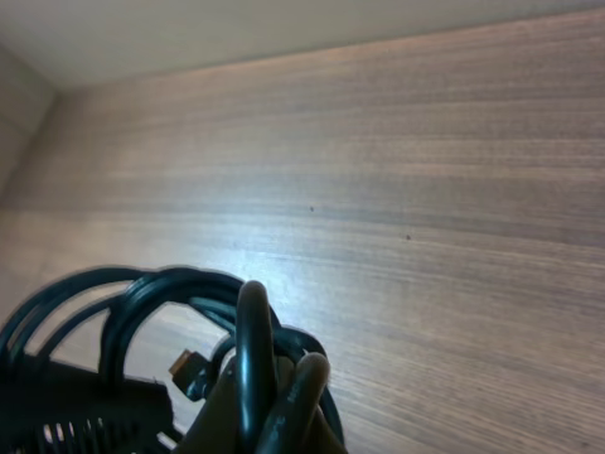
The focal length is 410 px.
Judging from the image, how far is the spot at column 121, row 23 from the spot at column 267, row 204, in mm?
~380 mm
Which one is farther, camera-wise: the spot at column 121, row 23 or the spot at column 316, row 382?
I think the spot at column 121, row 23.
What's the z-distance of the spot at column 110, row 252 from the camera, in mm?
The camera is 536 mm from the spot at column 110, row 252.
